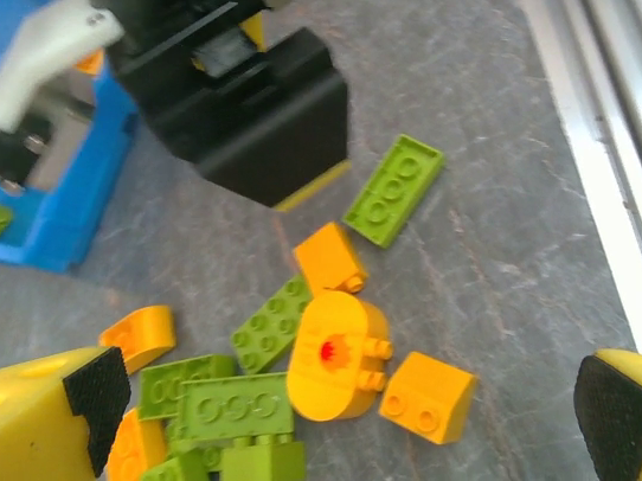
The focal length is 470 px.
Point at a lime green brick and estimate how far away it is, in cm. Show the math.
Pixel: (408, 170)
Endpoints: (363, 236), (424, 145)
Size in pixels = sqrt((424 - 363)^2 + (236 - 145)^2) = 110 px
True size ≈ 6.5 cm
Depth = focal length * true size / size in pixels = 470 * 6.5 / 110 = 27.8 cm
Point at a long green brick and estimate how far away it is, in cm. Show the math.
Pixel: (222, 409)
Endpoints: (230, 377), (238, 436)
Size in pixels = sqrt((238 - 230)^2 + (436 - 377)^2) = 60 px
True size ≈ 3.1 cm
Depth = focal length * true size / size in pixels = 470 * 3.1 / 60 = 24.3 cm
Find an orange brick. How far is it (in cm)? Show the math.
Pixel: (326, 256)
Endpoints: (305, 277), (354, 251)
Size in pixels = sqrt((354 - 305)^2 + (277 - 251)^2) = 55 px
True size ≈ 3.4 cm
Depth = focal length * true size / size in pixels = 470 * 3.4 / 55 = 29.1 cm
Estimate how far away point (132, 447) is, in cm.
28.7
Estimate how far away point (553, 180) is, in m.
0.24
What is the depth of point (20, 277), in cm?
46.4
